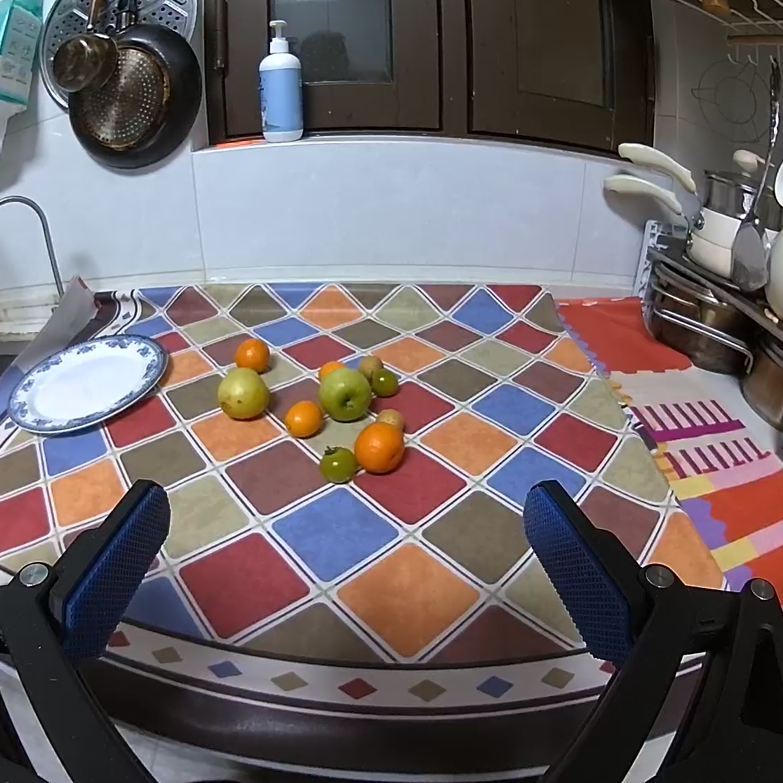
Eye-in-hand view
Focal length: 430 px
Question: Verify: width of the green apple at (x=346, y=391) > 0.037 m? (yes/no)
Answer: Yes

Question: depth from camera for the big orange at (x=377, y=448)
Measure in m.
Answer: ~0.33 m

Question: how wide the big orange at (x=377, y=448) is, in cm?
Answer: ~4 cm

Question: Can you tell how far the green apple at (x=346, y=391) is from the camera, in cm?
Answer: ~39 cm

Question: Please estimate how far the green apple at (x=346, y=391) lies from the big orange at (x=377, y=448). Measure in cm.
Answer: ~7 cm

